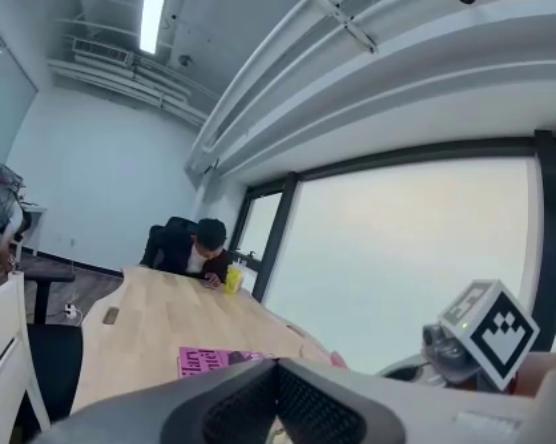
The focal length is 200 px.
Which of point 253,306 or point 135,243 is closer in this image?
point 253,306

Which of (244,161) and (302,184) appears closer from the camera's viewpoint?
(302,184)

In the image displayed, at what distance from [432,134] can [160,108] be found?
11.212 feet

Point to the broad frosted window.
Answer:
(411, 269)

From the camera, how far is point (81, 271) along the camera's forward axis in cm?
205.6

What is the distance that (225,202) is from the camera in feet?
7.698

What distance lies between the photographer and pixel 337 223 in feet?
4.204

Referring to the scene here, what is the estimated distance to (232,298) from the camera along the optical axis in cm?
98.8

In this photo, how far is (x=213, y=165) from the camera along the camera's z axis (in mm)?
2822

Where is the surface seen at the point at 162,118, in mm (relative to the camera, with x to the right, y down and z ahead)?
(-1809, -1719, 2850)

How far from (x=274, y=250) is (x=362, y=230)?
758 millimetres

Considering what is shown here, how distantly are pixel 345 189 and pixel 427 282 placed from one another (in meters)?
0.781

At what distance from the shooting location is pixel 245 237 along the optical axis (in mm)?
2268

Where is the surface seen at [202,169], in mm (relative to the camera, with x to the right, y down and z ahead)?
(-1112, -809, 2894)

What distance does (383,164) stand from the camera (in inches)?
43.90

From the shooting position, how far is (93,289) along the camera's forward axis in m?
1.765

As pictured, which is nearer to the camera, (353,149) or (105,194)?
(353,149)

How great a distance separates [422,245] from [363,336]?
53.0 cm
